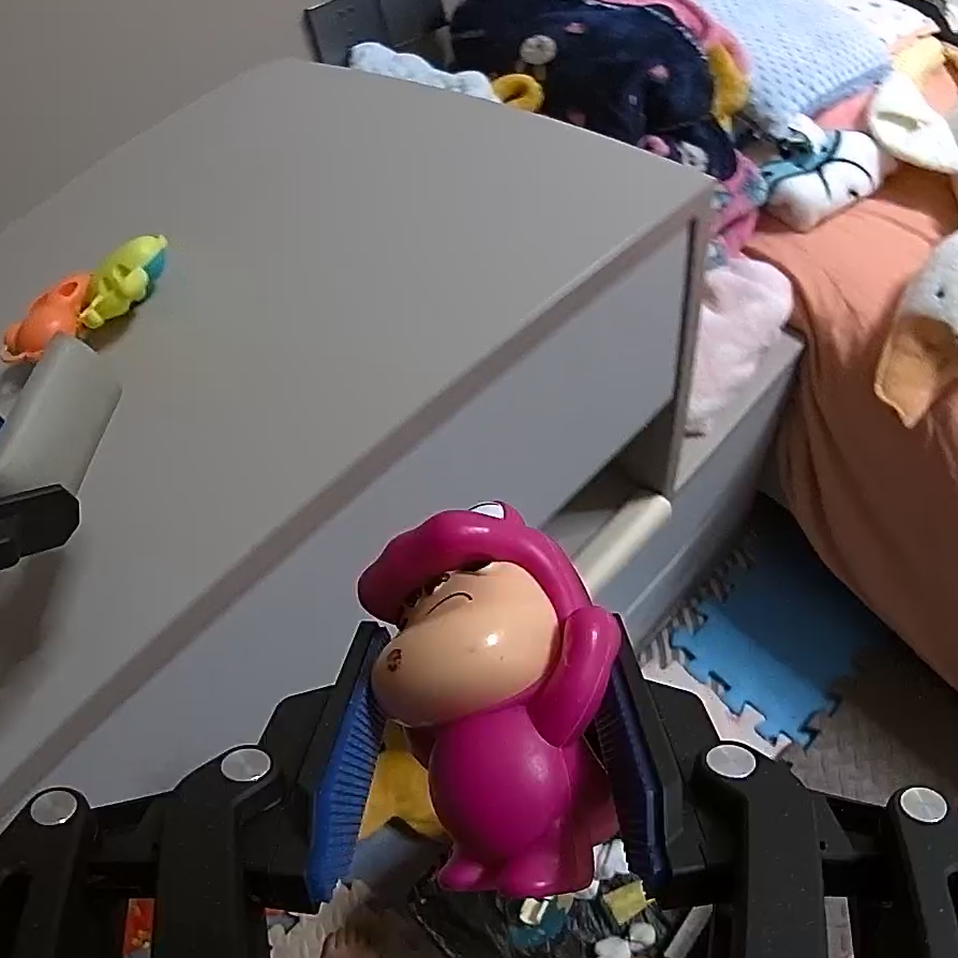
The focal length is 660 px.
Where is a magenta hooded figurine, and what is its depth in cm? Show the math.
Pixel: (498, 661)
Opposite edges: (391, 718), (605, 686)
Apparent size = √((605 - 391)² + (718 - 686)²) = 216 px
True size ≈ 3.2 cm
Depth = focal length · true size / apparent size = 660 · 3.2 / 216 = 9.8 cm
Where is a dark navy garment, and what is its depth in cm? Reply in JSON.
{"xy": [617, 71], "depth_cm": 48.9}
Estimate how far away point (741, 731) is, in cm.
84.5
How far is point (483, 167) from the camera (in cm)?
35.1
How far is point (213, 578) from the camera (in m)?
0.225
